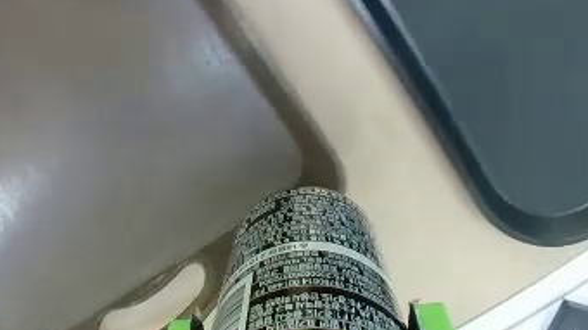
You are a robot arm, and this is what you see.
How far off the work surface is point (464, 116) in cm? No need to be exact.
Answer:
0 cm
